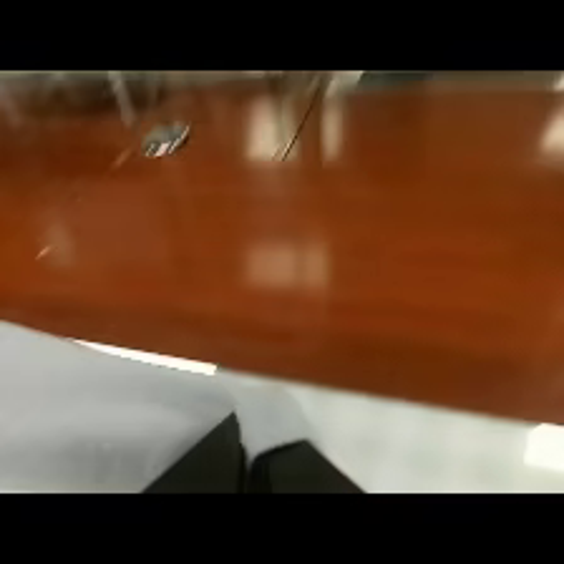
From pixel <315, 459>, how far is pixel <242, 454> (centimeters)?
3.3cm
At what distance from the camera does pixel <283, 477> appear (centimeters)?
14.2cm
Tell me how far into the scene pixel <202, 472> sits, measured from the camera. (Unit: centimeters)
14.1cm
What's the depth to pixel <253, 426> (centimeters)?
19.2cm
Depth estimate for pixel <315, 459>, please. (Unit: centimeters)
15.0cm
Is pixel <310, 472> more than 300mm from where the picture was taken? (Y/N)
N
